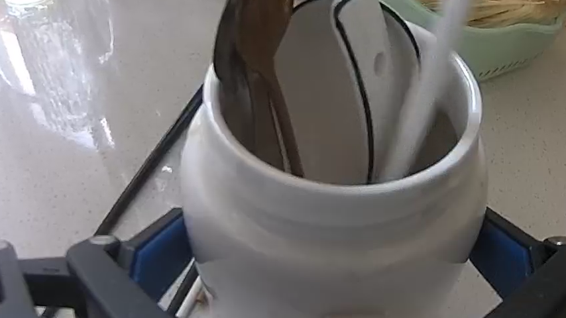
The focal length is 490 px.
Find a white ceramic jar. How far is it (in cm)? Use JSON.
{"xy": [303, 264], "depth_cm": 8.9}
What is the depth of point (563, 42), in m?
0.373
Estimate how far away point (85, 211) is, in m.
0.234
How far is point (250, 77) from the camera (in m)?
0.101
